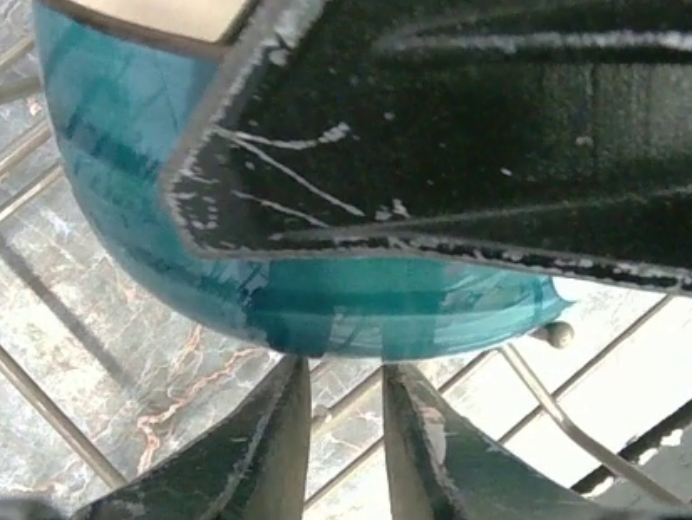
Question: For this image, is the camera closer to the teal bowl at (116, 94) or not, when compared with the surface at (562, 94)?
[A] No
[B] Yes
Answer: A

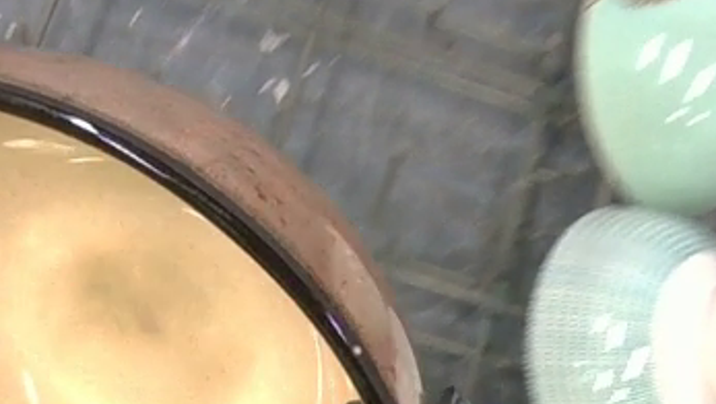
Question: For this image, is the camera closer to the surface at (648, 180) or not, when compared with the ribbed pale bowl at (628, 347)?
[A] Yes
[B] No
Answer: B

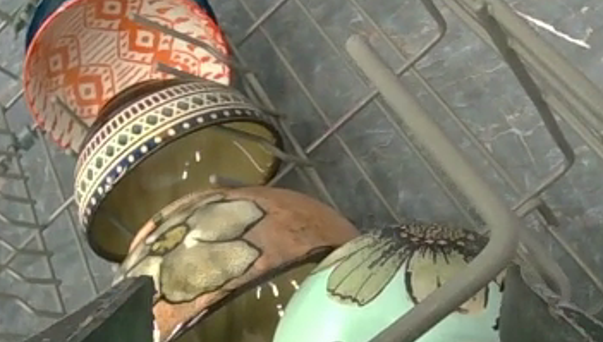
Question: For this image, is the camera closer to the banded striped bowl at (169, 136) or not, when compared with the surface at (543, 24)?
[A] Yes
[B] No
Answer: A

